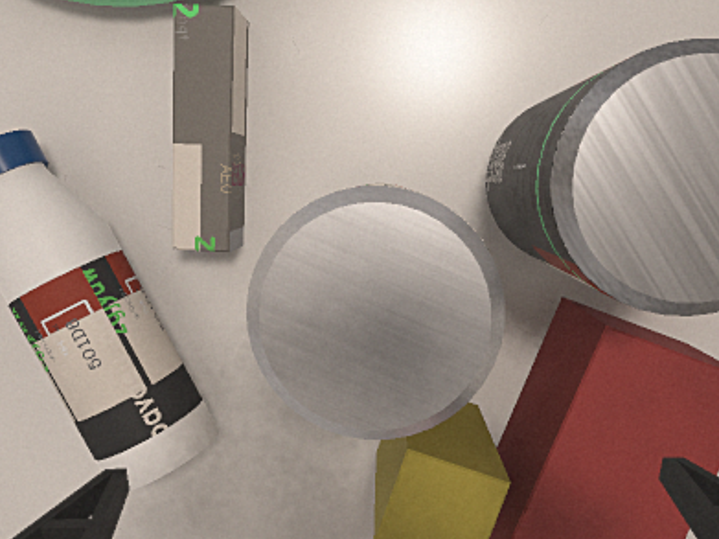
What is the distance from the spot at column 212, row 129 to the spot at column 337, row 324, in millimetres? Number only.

120

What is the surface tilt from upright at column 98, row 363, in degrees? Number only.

77

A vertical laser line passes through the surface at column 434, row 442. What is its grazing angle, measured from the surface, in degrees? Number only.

0

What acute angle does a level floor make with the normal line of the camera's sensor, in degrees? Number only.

83

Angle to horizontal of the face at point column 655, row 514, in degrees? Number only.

0

